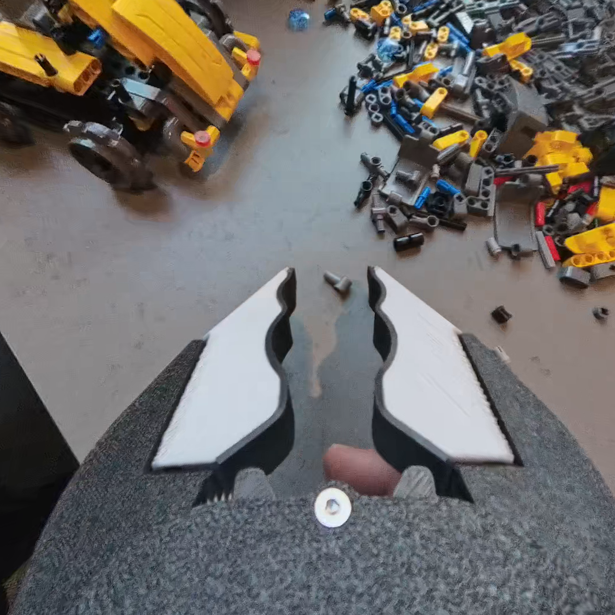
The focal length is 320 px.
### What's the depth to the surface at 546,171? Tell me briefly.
Roughly 7.4 inches from the viewpoint.

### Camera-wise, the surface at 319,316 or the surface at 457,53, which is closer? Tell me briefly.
That's the surface at 319,316.

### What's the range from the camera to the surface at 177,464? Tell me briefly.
2.5 inches.

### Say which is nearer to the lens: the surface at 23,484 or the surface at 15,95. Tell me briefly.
It's the surface at 15,95.

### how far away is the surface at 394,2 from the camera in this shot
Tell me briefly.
It's roughly 9.0 inches from the lens.

